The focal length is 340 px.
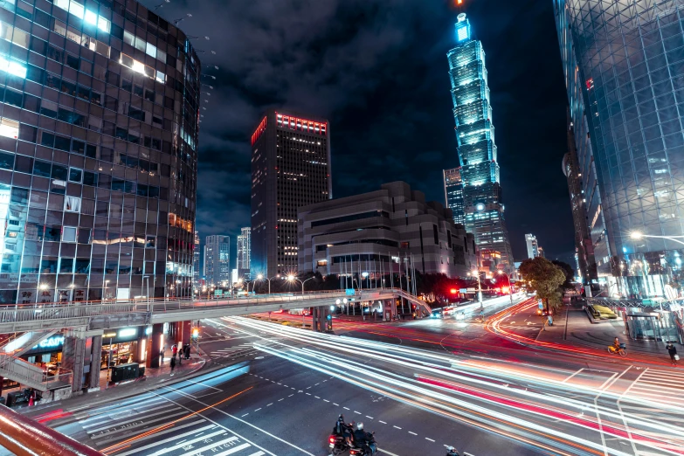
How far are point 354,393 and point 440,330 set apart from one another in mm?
34533

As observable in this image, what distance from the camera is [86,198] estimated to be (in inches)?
1574

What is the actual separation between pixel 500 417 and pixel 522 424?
4.28 ft

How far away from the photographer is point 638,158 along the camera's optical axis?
4794 cm

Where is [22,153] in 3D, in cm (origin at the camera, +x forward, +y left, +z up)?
(3575, 3385, 791)

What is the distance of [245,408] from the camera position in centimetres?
2280

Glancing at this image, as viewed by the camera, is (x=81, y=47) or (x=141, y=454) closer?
(x=141, y=454)

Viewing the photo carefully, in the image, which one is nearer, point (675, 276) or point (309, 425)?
point (309, 425)

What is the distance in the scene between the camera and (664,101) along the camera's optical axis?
4572cm

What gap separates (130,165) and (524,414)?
49.6m

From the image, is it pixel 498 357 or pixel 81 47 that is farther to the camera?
pixel 81 47

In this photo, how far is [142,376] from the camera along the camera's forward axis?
104 feet

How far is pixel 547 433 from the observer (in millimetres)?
17500

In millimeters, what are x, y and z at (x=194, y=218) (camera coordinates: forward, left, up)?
(56562, 24733, 1537)

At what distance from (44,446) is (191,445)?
19577mm

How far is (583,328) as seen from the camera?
174ft

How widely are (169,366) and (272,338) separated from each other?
56.3 feet

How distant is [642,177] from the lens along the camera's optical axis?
47.4 metres

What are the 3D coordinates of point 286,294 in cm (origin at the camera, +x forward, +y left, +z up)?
(5784, 943, -1145)

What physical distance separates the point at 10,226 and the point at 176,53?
33.4 m

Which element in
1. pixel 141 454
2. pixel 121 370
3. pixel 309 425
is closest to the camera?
pixel 141 454

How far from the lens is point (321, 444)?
1767 centimetres

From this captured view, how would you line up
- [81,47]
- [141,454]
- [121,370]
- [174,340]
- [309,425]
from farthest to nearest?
1. [174,340]
2. [81,47]
3. [121,370]
4. [309,425]
5. [141,454]
